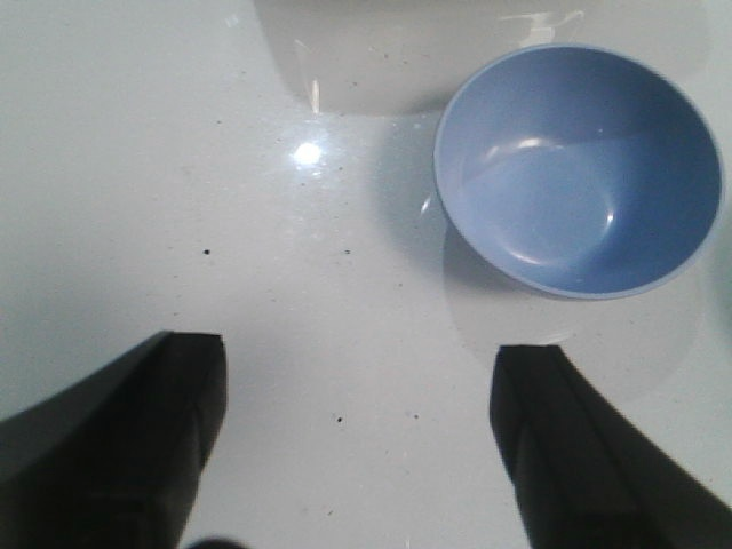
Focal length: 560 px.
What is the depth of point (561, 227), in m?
0.31
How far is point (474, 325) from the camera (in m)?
0.29
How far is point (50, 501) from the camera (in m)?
0.07
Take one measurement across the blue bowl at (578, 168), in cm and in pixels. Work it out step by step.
Actual size ≈ 13.2 cm
Edges: (447, 106), (707, 236)
Apparent size = √((707 - 447)² + (236 - 106)²) = 291 px
